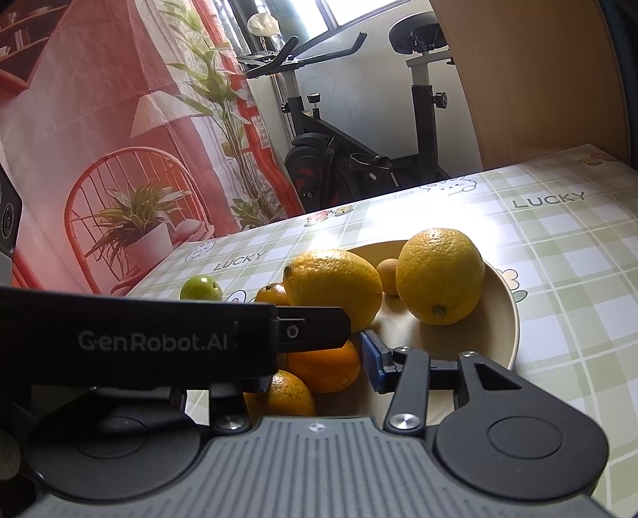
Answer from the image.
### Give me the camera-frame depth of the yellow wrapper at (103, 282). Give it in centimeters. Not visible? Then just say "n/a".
n/a

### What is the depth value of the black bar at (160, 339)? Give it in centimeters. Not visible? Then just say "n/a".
around 5.3 cm

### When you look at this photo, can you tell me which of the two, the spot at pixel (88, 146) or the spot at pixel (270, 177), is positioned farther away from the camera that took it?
the spot at pixel (270, 177)

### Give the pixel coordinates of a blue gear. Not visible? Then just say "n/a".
n/a

